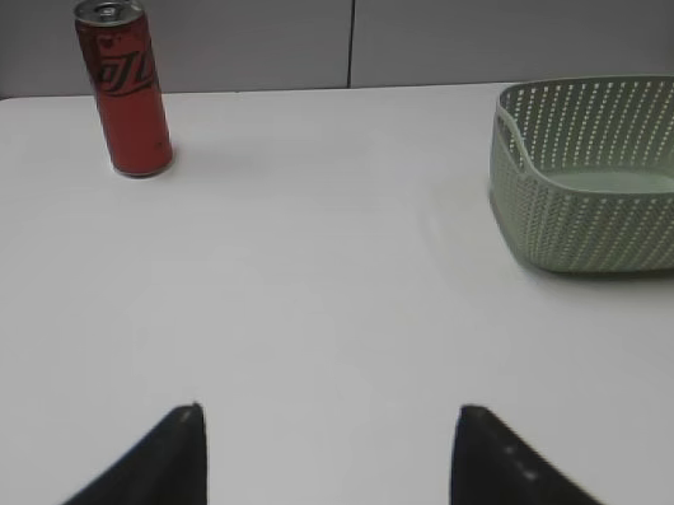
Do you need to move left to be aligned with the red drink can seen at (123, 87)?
yes

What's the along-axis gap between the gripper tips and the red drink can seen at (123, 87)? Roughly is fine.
42 centimetres.

